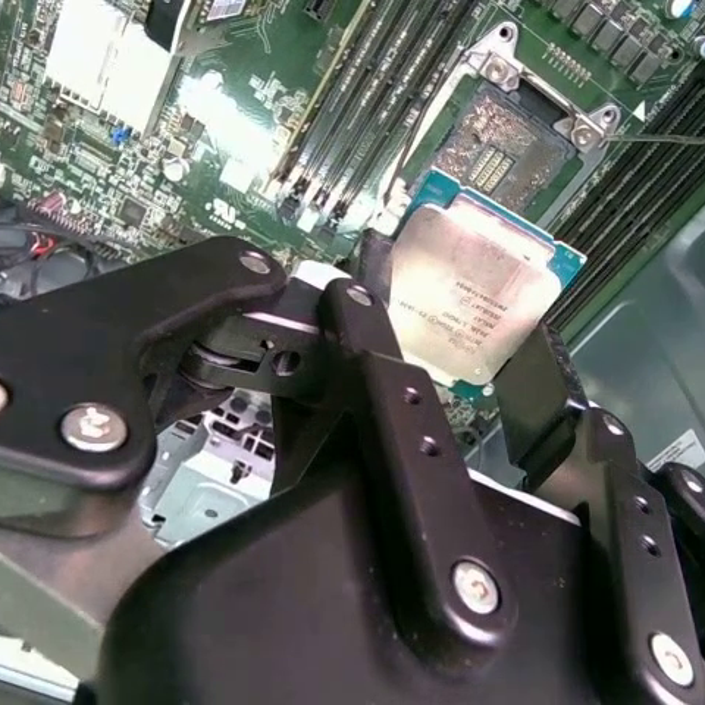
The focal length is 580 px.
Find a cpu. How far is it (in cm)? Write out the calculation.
Position in the image: (486, 281)
Edges: (392, 245), (530, 330)
Size in pixels = sqrt((530 - 392)^2 + (330 - 245)^2) = 162 px
Actual size: about 4.3 cm
Distance = focal length * actual size / size in pixels = 580 * 4.3 / 162 = 15.4 cm
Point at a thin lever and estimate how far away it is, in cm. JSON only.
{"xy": [677, 140], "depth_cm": 24.7}
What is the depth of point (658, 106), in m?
0.24
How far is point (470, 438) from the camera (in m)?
0.34
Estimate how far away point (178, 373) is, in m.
0.10
